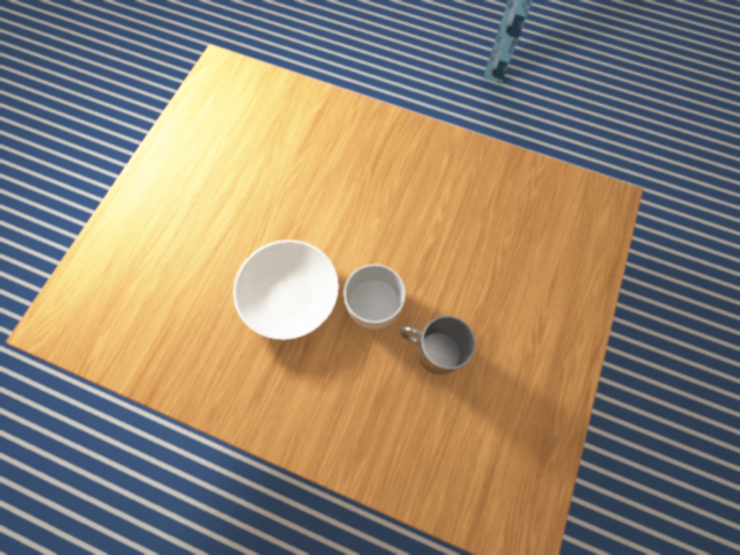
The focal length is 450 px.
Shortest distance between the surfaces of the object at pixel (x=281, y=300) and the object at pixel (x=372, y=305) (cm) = 1.4
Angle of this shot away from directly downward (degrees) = 20
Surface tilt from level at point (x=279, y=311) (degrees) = 3
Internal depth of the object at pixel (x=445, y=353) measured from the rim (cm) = 10.0
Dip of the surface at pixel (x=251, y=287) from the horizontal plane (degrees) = 42
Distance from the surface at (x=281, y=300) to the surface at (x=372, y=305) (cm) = 17.2
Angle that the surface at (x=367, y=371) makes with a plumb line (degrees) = 90
